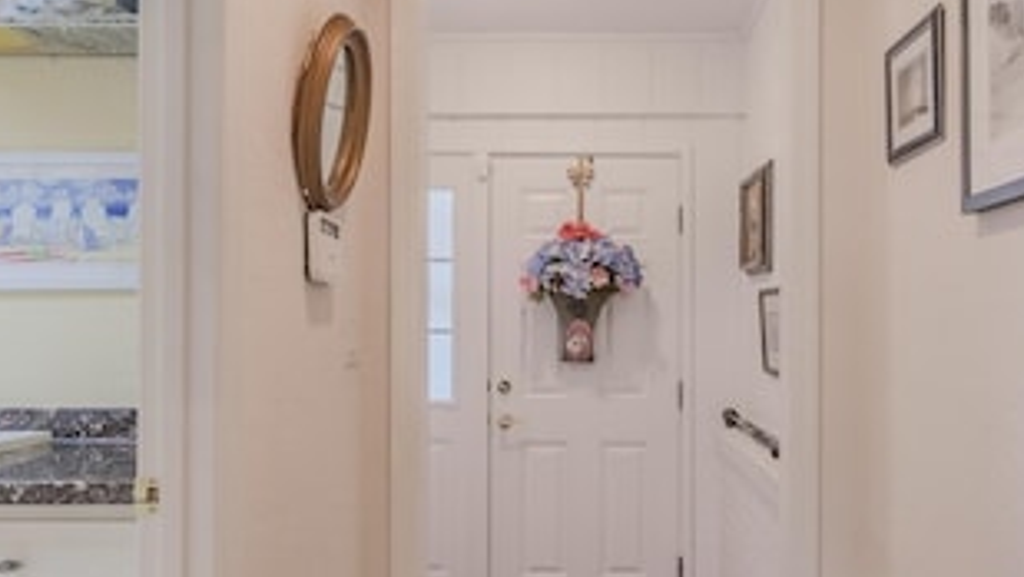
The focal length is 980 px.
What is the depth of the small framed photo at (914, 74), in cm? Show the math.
Opposite edges: (941, 3), (892, 165)
True size ≈ 34.5 cm
Size in the image = √((941 − 892)² + (165 − 3)²) = 169 px
Depth = focal length × true size / size in the image = 980 × 34.5 / 169 = 200.1 cm
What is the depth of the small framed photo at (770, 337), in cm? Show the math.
Opposite edges: (769, 286), (770, 376)
True size ≈ 28.6 cm
Size in the image = √((770 − 769)² + (376 − 286)²) = 90 px
Depth = focal length × true size / size in the image = 980 × 28.6 / 90 = 311.4 cm
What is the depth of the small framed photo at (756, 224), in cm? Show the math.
Opposite edges: (758, 166), (756, 275)
True size ≈ 37.2 cm
Size in the image = √((758 − 756)² + (275 − 166)²) = 109 px
Depth = focal length × true size / size in the image = 980 × 37.2 / 109 = 334.5 cm
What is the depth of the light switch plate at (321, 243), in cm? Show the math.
Opposite edges: (323, 211), (323, 285)
True size ≈ 14.9 cm
Size in the image = 285 − 211 = 74 px
Depth = focal length × true size / size in the image = 980 × 14.9 / 74 = 197.3 cm
